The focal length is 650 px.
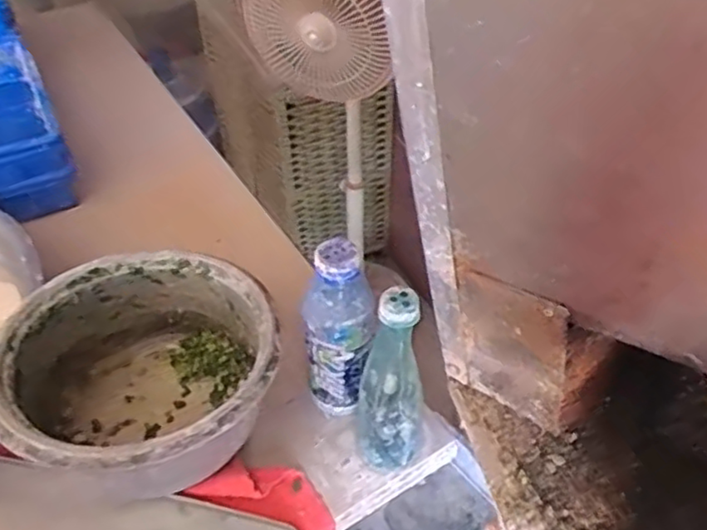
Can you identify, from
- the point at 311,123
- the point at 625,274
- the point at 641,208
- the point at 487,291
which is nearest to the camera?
the point at 641,208

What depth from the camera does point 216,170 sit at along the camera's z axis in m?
1.105

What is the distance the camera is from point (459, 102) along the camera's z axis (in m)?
0.362

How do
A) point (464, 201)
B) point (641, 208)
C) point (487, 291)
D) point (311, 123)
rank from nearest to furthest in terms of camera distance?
point (641, 208) < point (464, 201) < point (487, 291) < point (311, 123)

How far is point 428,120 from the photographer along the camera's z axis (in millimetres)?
384

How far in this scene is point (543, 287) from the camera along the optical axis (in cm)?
43.8

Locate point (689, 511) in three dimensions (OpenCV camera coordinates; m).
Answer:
(0.236, 0.173, 0.440)

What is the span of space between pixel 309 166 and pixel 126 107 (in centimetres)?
41.6

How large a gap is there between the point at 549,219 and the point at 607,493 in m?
0.272

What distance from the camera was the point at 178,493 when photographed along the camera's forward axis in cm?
63.0

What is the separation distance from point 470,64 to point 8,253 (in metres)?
0.624

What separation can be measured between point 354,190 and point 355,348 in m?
0.804

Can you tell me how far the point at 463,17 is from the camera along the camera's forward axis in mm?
317

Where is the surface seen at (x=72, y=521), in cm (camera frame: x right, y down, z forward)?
(-26.2, 24.0, 62.9)

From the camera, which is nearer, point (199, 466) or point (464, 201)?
point (464, 201)

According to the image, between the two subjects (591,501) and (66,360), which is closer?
(591,501)

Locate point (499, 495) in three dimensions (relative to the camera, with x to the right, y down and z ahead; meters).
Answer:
(0.125, 0.198, 0.549)

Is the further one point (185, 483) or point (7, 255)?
point (7, 255)

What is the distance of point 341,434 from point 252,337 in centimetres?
14.1

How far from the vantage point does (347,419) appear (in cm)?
69.4

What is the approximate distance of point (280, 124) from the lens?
1491 mm

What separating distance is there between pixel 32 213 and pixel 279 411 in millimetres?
495

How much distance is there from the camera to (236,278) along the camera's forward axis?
0.692 m
